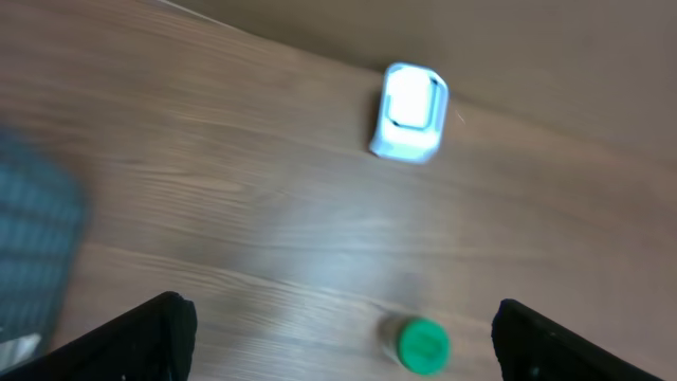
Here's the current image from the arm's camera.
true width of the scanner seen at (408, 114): 10.5 centimetres
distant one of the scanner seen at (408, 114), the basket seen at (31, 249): the scanner
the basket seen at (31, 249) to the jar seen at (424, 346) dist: 43.7 centimetres
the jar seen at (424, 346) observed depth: 42.3 centimetres
